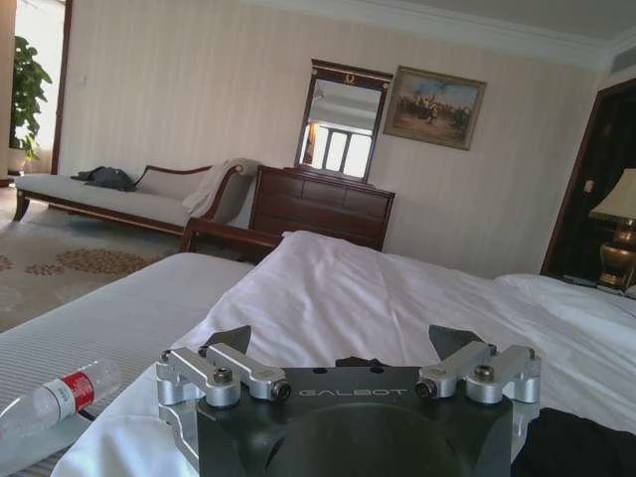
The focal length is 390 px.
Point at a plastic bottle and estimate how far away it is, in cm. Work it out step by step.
Pixel: (38, 409)
Edges: (47, 383), (66, 417)
Size in the image = sqrt((66 - 47)^2 + (417 - 383)^2) = 39 px
Physical size ≈ 5.9 cm
Distance = focal length * physical size / size in the image = 390 * 5.9 / 39 = 59.0 cm
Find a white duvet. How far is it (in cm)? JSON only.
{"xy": [325, 300], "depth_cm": 94.6}
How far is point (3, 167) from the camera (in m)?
4.202
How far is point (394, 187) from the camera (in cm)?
365.1
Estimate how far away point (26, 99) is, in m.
4.450
